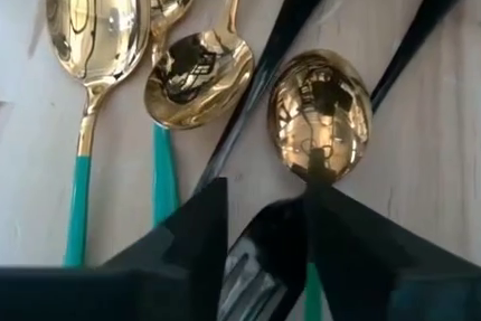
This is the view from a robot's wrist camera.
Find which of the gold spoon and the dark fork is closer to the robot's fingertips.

The gold spoon.

